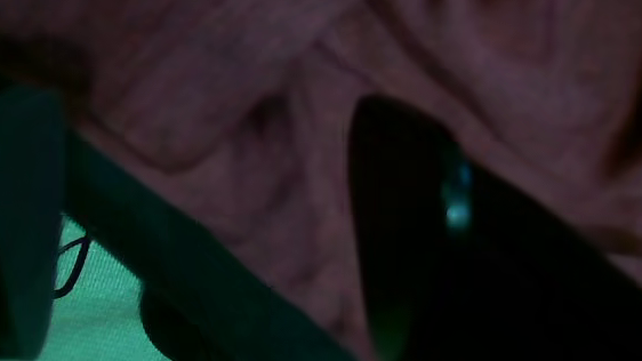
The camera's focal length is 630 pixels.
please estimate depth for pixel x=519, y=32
roughly 0.169 m
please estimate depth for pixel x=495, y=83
roughly 0.171 m
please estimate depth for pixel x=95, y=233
roughly 0.169 m
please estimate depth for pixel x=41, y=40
roughly 0.145 m
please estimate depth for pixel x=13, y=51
roughly 0.144 m
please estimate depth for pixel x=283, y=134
roughly 0.164 m
